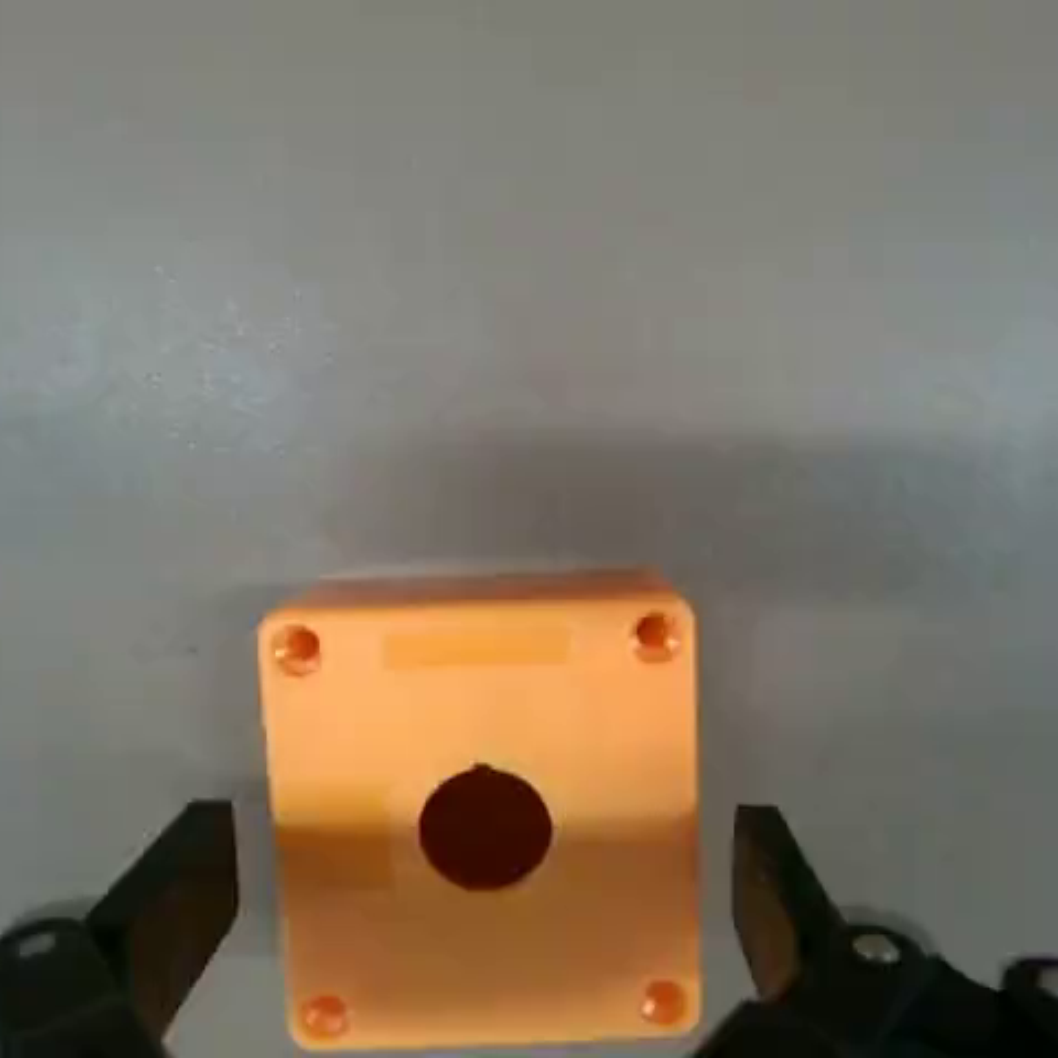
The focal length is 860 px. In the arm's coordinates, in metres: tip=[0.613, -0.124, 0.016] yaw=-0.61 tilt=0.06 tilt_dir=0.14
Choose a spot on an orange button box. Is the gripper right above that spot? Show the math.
Orange button box: pixel (481, 728)
Where the gripper would land: (489, 818)
Gap right in the picture ≈ 0.000 m
Gap up in the picture ≈ 0.022 m
Picture right, in the arm's axes = (cos(yaw), sin(yaw)) = (cos(-0.61), sin(-0.61)) = (0.820, -0.573)
Picture up, in the arm's axes = (-sin(yaw), cos(yaw)) = (0.573, 0.820)
Move = gap right · picture right + gap up · picture up = 0.000 · (0.820, -0.573) + 0.022 · (0.573, 0.820) = (0.013, 0.018) m
Target = tip + move = (0.613, -0.124) + (0.013, 0.018) = (0.626, -0.106) m
Distance to move = √(0.013² + 0.018²) = 0.022 m
Lined up (within 0.02 m)? 0.022 ≥ 0.02, so no
